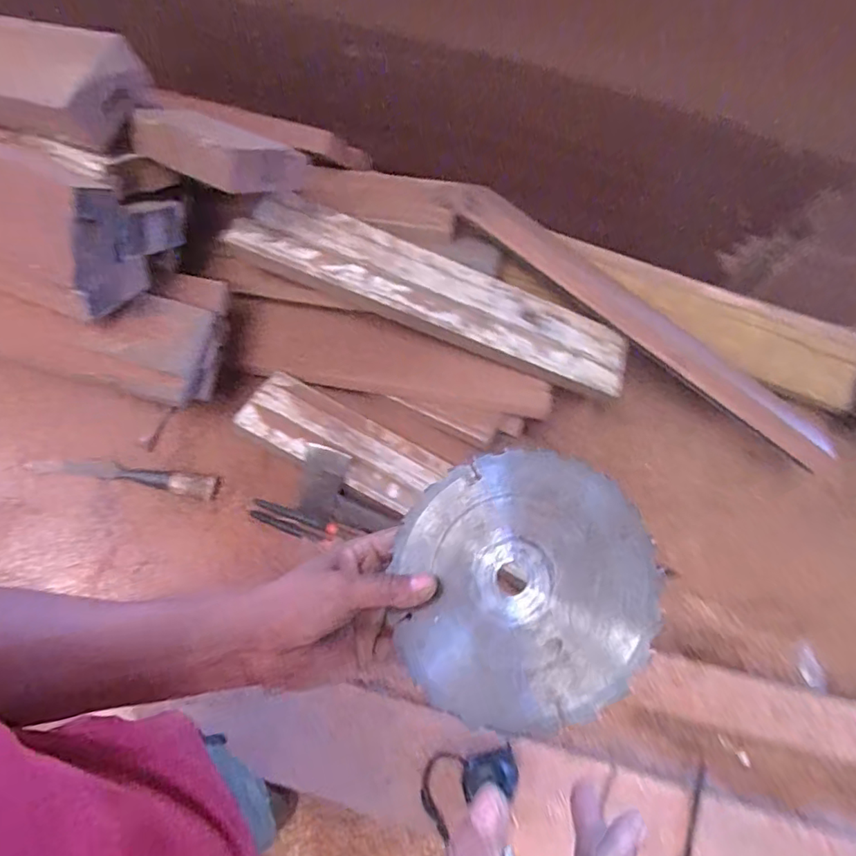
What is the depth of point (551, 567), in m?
0.34
